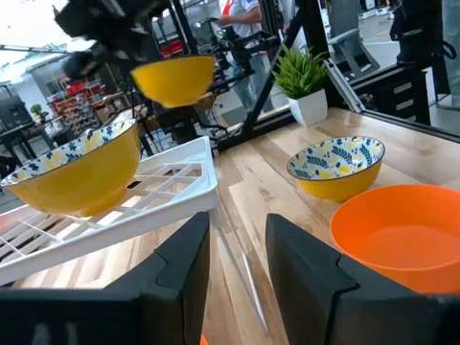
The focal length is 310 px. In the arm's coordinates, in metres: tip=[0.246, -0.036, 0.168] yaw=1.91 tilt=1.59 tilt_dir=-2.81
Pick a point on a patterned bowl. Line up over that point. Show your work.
Patterned bowl: pixel (71, 182)
Spot straight below the gripper: below the picture
Error right in the picture ≈ -0.122 m
Error up in the picture ≈ 0.123 m
Picture right, in the arm's axes = (cos(yaw), sin(yaw)) = (cos(1.91), sin(1.91)) = (-0.333, 0.943)
Picture up, in the arm's axes = (-sin(yaw), cos(yaw)) = (-0.943, -0.333)
Move = error right × picture right + error up × picture up = -0.122 × (-0.333, 0.943) + 0.123 × (-0.943, -0.333) = (-0.075, -0.156) m
Target = tip + move = (0.246, -0.036) + (-0.075, -0.156) = (0.171, -0.192) m
Length of the move = √((-0.075)² + (-0.156)²) = 0.173 m
Lined up to begin with (within 0.02 m)? 0.173 ≥ 0.02, so no
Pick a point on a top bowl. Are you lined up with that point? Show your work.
Top bowl: pixel (172, 80)
Spot straight below the gripper: below the picture
Error right in the picture ≈ -0.050 m
Error up in the picture ≈ 0.339 m
Picture right, in the arm's axes = (cos(yaw), sin(yaw)) = (cos(1.91), sin(1.91)) = (-0.333, 0.943)
Picture up, in the arm's axes = (-sin(yaw), cos(yaw)) = (-0.943, -0.333)
Move = error right × picture right + error up × picture up = -0.050 × (-0.333, 0.943) + 0.339 × (-0.943, -0.333) = (-0.303, -0.160) m
Target = tip + move = (0.246, -0.036) + (-0.303, -0.160) = (-0.057, -0.196) m
Length of the move = √((-0.303)² + (-0.160)²) = 0.343 m
Lined up (within 0.02 m)? 0.343 ≥ 0.02, so no
